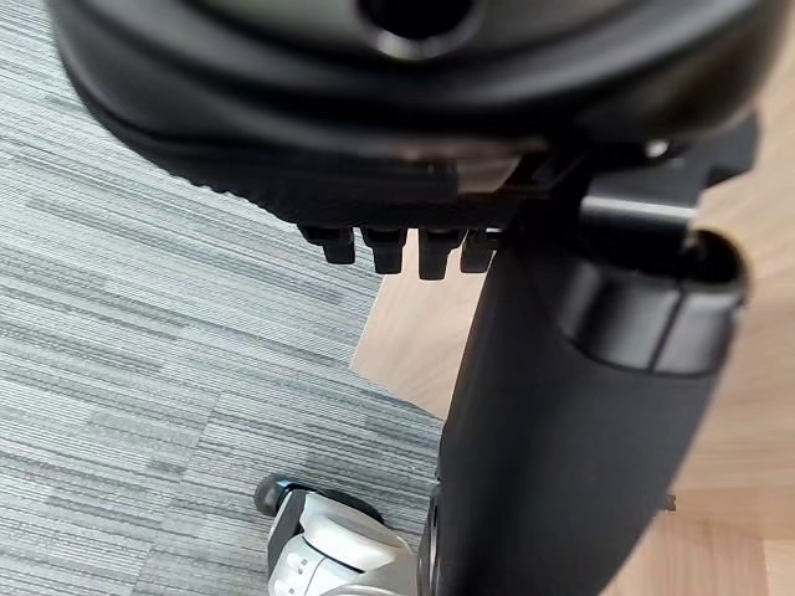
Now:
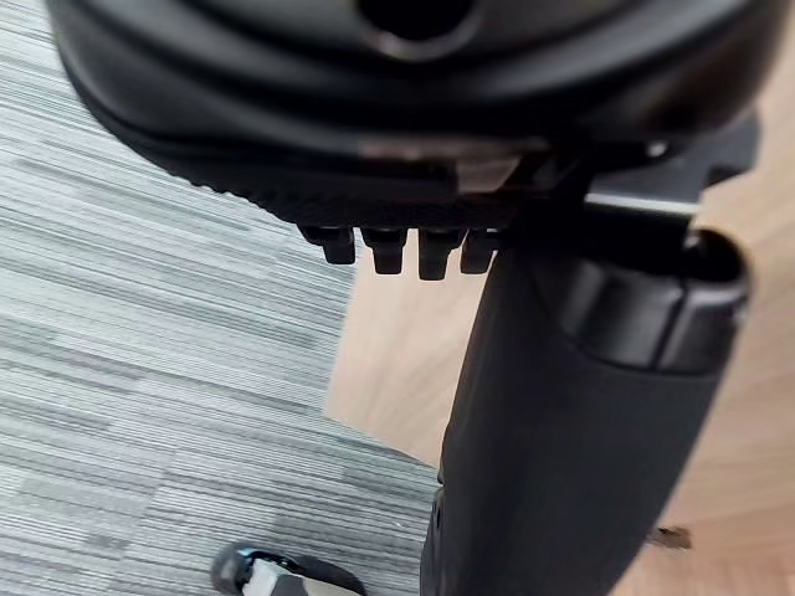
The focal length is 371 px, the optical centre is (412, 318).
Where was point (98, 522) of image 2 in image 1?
[158, 450]
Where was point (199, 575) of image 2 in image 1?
[245, 498]
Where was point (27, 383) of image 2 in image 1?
[84, 325]
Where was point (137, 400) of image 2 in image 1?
[183, 346]
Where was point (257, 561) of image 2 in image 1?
[293, 491]
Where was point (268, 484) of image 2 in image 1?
[301, 427]
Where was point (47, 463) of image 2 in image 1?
[110, 398]
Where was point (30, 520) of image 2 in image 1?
[100, 447]
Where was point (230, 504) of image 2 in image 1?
[269, 441]
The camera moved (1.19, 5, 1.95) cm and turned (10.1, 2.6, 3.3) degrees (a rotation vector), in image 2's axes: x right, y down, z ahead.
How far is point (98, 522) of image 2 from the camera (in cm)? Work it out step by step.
Match in image 1: (158, 450)
Lens distortion: small
With the camera's turn undone = (158, 450) rotated by (-10.1, -2.6, -3.3) degrees = (119, 553)
Parallax in y = 553 - 522 = 31 px
Pixels from centre = 553 - 318 = 235 px
Depth = (focal length * move down - pixels from centre * move ahead) / parallax = (371 * 5 - 235 * 1.95) / 31 = (1855 - 458.25) / 31 = 1396.75 / 31 = 45.1 cm
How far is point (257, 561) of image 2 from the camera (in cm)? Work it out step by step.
Match in image 1: (293, 491)
Lens distortion: small
With the camera's turn undone = (293, 491) rotated by (-10.1, -2.6, -3.3) degrees = (273, 591)
Parallax in y = 591 - 561 = 30 px
Pixels from centre = 591 - 318 = 273 px
Depth = (focal length * move down - pixels from centre * move ahead) / parallax = (371 * 5 - 273 * 1.95) / 30 = (1855 - 532.35) / 30 = 1322.65 / 30 = 44.1 cm
